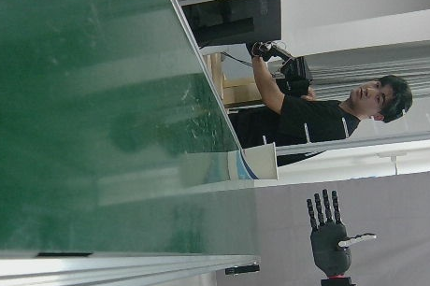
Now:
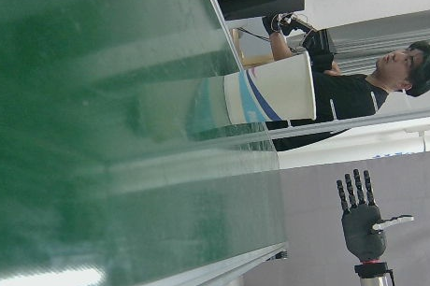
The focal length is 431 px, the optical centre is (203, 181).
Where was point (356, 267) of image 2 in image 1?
[322, 281]
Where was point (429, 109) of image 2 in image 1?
[395, 136]
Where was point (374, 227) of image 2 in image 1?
[340, 244]
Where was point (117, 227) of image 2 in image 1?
[110, 212]
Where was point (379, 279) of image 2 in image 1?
out of view
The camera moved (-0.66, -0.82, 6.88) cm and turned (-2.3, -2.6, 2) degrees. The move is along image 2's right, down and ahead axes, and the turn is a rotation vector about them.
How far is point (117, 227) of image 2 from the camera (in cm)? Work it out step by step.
Same point in image 1: (110, 212)
Lens distortion: small
Corrected for the turn = (110, 212) rotated by (2.3, 2.6, -2) degrees = (131, 197)
Disparity in y = 197 - 227 = -30 px
Pixels from centre = 197 - 181 = 16 px
Depth = (focal length * move down - pixels from centre * move ahead) / disparity = (431 * (-0.82) - 16 * 6.88) / (-30) = (-353.42 - 110.08) / (-30) = -463.5 / (-30) = 15.4 cm
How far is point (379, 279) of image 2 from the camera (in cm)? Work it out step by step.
Same point in image 1: out of view, so can't triangulate
Depth ~ 119.9 cm
